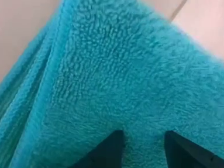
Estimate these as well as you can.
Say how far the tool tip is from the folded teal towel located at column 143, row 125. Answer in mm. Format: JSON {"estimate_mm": 7}
